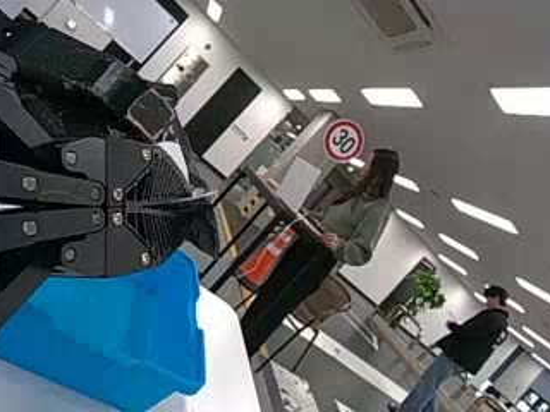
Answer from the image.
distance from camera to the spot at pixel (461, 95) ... 3.18 m
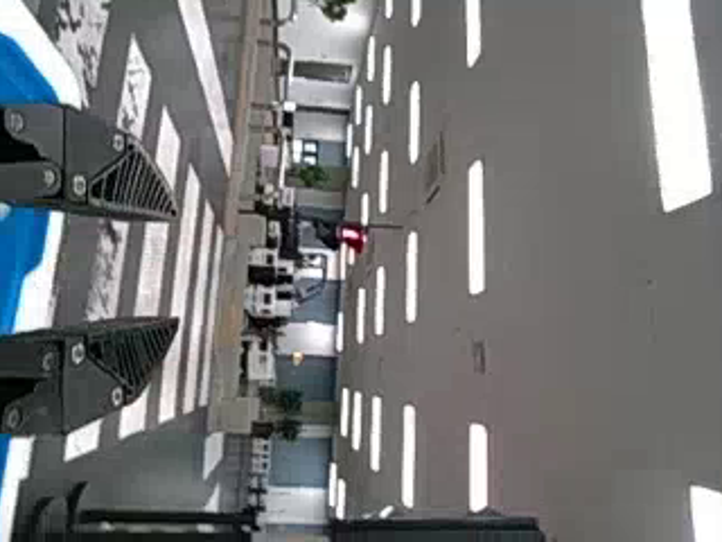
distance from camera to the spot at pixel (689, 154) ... 2.19 m
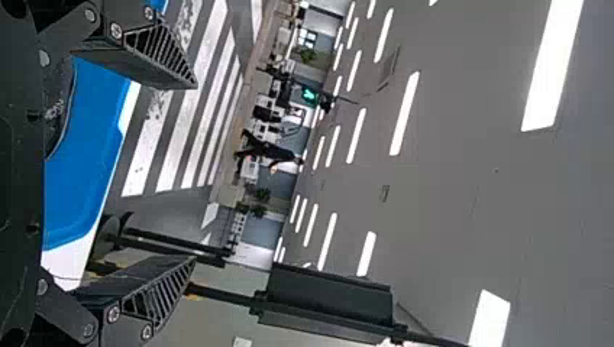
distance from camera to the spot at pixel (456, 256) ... 2.56 m
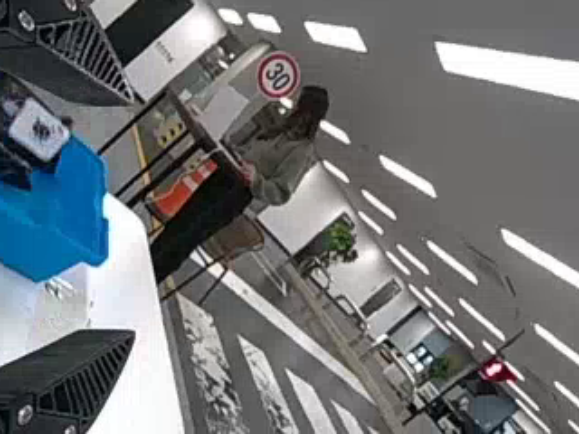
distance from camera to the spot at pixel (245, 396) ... 2.50 m
